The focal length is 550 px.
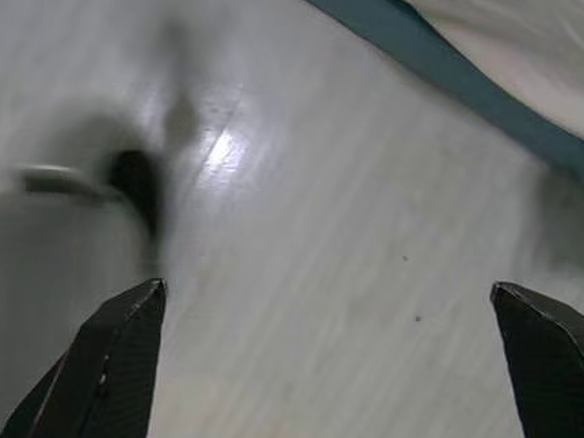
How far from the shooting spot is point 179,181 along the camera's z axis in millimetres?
586

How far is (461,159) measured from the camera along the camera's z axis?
637 millimetres

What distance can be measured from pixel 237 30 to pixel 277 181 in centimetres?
16.1

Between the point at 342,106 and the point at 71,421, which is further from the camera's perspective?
the point at 342,106

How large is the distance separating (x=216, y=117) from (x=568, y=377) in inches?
20.81

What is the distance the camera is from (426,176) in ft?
2.082

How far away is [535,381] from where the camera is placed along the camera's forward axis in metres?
0.094

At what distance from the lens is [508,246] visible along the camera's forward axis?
26.49 inches

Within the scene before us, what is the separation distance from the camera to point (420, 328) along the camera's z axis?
2.226 feet

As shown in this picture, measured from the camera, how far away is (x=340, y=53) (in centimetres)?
59.1

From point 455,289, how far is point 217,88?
36.9cm

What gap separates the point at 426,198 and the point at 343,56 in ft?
0.611

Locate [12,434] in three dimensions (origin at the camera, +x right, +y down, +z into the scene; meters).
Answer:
(-0.036, 0.027, 0.069)

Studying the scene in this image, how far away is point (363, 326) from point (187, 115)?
0.319 metres

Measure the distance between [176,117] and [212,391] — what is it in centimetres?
31.4

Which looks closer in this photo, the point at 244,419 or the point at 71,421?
the point at 71,421

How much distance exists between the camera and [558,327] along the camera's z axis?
8.8cm

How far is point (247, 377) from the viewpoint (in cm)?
64.9

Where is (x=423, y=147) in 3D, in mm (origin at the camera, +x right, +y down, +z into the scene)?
(148, -82, 628)

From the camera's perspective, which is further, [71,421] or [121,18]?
[121,18]

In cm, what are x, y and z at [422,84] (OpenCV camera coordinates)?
(14.3, -14.8, 61.3)
